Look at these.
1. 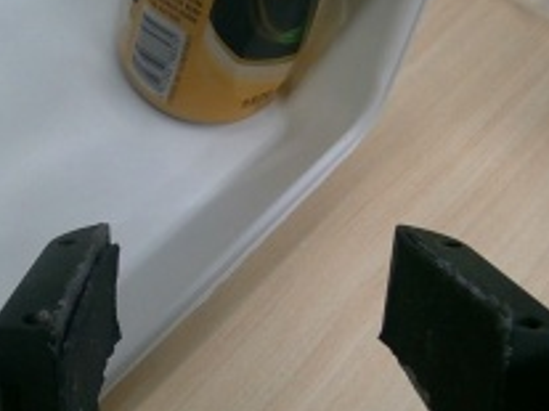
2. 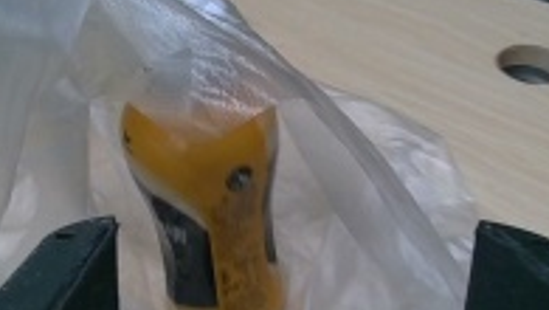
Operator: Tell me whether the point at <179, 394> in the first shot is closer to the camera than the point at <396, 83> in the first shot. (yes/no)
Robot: Yes
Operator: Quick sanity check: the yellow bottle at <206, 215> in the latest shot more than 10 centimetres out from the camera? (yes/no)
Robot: Yes
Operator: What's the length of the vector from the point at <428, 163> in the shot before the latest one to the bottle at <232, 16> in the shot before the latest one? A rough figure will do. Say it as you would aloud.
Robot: Ten centimetres
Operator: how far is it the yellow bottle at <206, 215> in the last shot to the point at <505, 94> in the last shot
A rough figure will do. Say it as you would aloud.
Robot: Twenty-eight centimetres
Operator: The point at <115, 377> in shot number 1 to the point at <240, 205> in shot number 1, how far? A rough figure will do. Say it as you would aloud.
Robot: Seven centimetres
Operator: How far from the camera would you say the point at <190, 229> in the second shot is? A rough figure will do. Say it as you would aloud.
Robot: Twenty-three centimetres
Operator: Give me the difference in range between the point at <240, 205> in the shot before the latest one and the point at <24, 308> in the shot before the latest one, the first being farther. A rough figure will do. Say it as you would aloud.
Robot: Twelve centimetres
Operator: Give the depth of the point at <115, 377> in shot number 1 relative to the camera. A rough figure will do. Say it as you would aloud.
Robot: Sixteen centimetres
